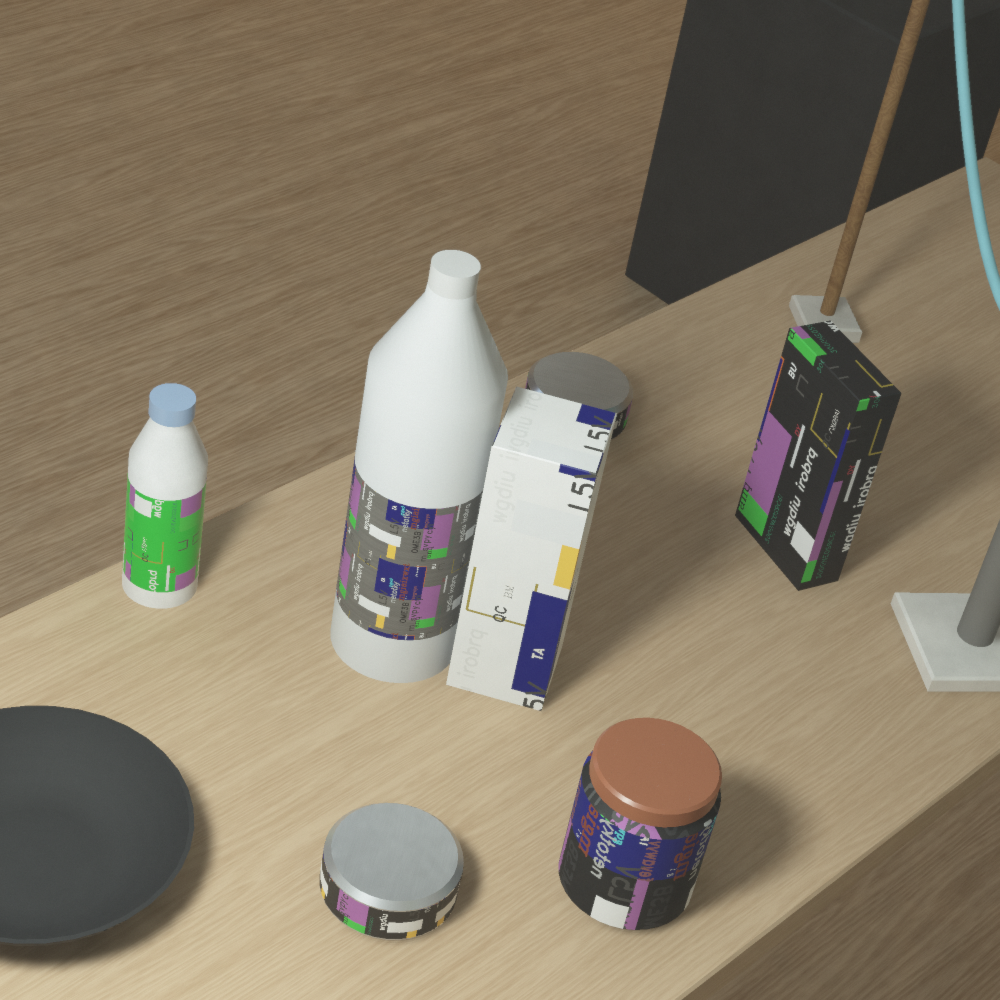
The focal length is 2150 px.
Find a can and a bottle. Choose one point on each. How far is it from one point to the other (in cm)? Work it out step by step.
Can: at (391, 871), depth ≈ 127.8 cm
Bottle: at (165, 502), depth ≈ 141.3 cm
Difference across the image ≈ 26.9 cm
Depth difference = 141.3 − 127.8 = 13.5 cm
Straight-line distance = √(difference across the image² + depth difference²) = √(26.9² + 13.5²) = 30.1 cm
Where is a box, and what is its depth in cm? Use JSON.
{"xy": [816, 453], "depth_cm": 153.6}
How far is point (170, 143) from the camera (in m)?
3.307
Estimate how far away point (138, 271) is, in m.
3.030
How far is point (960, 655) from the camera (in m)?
1.540
